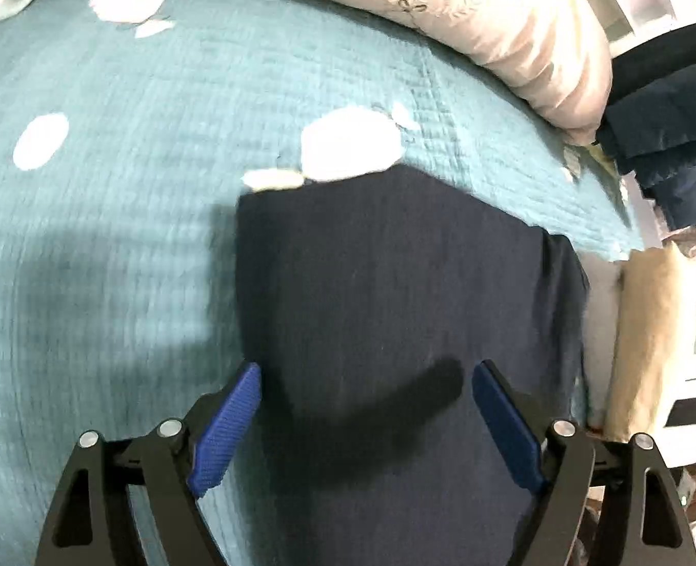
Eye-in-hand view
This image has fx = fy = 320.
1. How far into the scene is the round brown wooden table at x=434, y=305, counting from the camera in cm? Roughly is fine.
I don't see any round brown wooden table in this image.
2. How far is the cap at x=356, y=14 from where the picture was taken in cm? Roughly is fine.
No cap in view, so I can't say.
3. Pixel x=499, y=422 is how far from the camera in cm? Roughly is fine.
The camera is 9 cm from pixel x=499, y=422.
4. What's the range from the camera to the teal quilt at x=110, y=257 in cm? Roughly is fine.
Its depth is about 15 cm.
